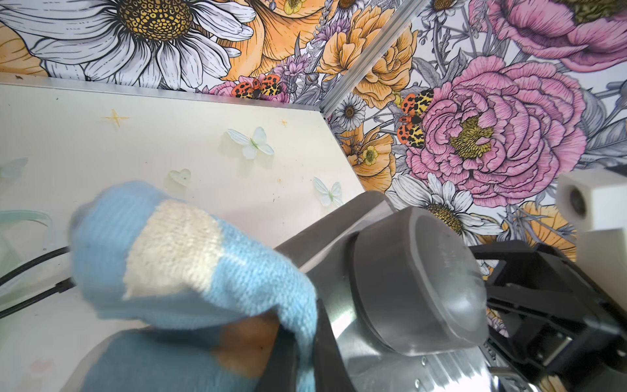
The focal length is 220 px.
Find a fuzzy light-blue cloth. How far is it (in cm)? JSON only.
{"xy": [168, 268], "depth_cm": 6.6}
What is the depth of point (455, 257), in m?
0.116
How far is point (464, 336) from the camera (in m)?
0.103
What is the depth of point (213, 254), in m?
0.070
